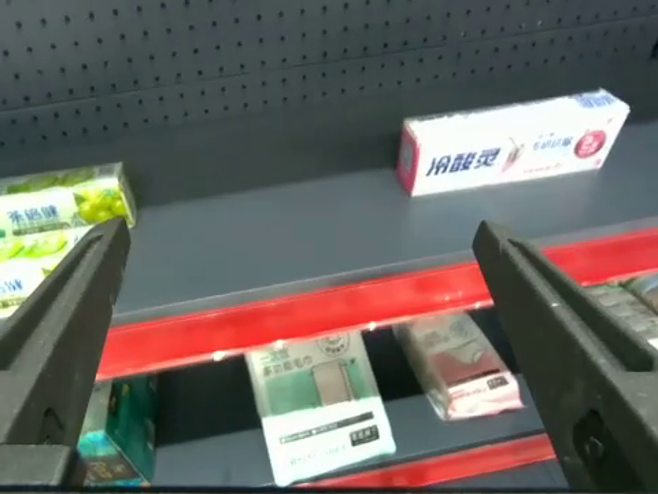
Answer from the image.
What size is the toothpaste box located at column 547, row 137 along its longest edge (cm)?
18.7
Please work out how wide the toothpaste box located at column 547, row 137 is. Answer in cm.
6.7
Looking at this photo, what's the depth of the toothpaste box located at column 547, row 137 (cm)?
38.5
